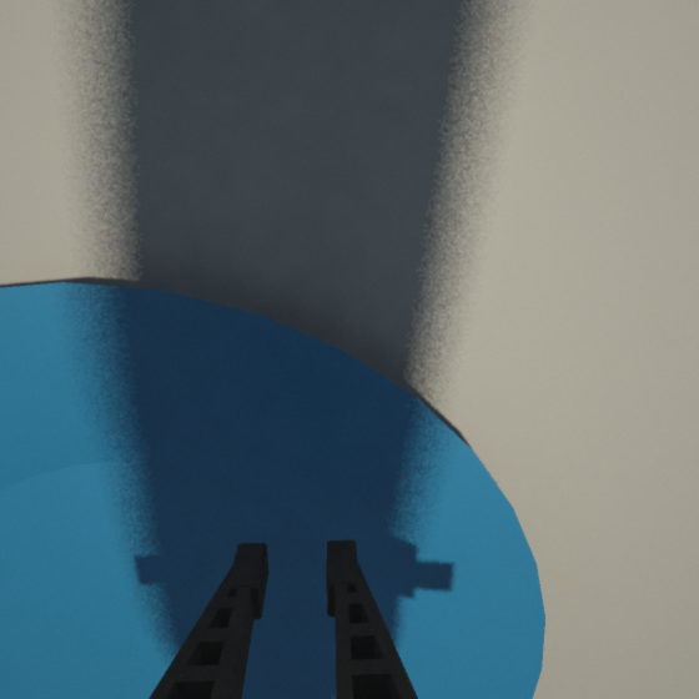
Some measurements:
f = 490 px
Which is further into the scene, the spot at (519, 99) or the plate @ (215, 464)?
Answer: plate @ (215, 464)
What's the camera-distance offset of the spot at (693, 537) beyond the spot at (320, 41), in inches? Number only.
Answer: 2.0
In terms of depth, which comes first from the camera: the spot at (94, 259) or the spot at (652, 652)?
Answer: spot at (94, 259)
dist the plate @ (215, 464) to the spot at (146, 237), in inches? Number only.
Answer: 2.5
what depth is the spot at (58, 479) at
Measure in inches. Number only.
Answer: 5.5
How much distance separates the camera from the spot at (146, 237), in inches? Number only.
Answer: 4.8
